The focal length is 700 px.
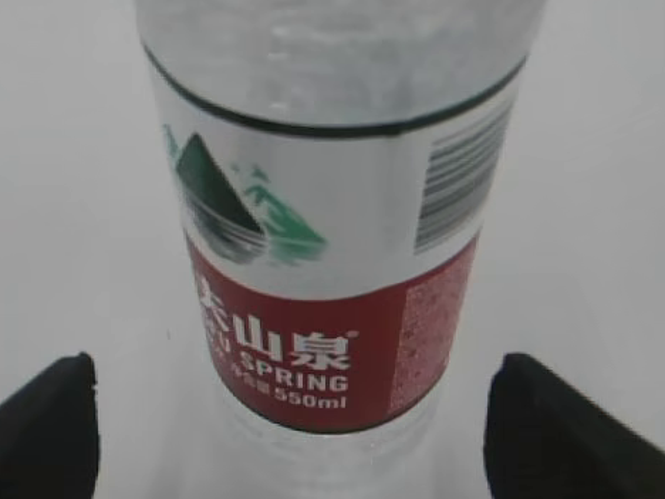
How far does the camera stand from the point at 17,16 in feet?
1.108

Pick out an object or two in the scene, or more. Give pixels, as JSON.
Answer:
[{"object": "Nongfu Spring water bottle", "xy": [327, 175]}]

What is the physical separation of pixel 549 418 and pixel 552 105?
0.223 metres

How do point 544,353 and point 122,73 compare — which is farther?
point 122,73

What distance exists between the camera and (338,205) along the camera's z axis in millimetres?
105

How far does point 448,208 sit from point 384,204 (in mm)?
14

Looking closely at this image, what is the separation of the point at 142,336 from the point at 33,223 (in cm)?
6.8

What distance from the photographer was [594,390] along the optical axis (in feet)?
0.681

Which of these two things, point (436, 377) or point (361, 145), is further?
point (436, 377)

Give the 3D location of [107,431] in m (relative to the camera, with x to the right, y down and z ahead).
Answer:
(-0.064, 0.051, 0.195)

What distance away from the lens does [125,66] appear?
1.022 feet

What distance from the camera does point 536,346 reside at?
0.712 ft

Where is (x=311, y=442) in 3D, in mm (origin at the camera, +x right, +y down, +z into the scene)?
(-5, 46, 166)

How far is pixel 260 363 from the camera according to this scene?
0.475 ft

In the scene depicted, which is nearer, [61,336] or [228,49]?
[228,49]

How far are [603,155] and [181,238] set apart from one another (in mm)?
164

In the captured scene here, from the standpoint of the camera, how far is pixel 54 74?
0.306 m

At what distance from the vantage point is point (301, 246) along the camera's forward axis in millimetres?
113
